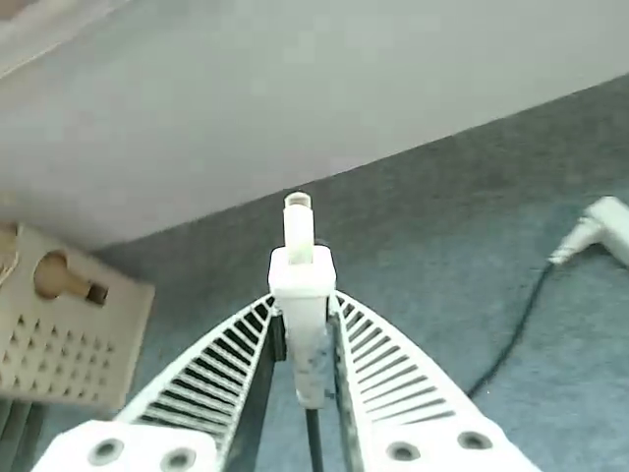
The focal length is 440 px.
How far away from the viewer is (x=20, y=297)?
0.36 meters

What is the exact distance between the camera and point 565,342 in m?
0.30

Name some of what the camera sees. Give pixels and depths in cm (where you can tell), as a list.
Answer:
- white two-prong plug [300, 280]
- beige perforated box [59, 335]: 38.6 cm

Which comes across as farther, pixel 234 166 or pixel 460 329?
pixel 234 166

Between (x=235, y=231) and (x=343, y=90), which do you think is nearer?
(x=343, y=90)

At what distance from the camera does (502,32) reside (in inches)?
13.25

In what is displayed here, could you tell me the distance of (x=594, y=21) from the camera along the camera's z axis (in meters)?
0.33

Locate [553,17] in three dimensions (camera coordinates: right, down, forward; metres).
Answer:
(0.177, -0.162, 0.328)

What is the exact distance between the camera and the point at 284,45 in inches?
13.03

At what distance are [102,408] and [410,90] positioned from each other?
399 millimetres

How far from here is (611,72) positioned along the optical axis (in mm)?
372

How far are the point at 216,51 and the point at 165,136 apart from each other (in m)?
0.10

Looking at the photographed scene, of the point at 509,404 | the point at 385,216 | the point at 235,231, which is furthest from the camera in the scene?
the point at 235,231

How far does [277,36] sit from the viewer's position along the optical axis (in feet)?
1.06

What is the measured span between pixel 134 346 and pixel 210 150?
0.21m

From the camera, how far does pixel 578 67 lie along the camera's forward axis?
1.203ft

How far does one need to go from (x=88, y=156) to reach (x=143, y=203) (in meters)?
0.08

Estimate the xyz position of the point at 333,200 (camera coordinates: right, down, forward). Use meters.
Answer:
(0.018, -0.035, 0.427)
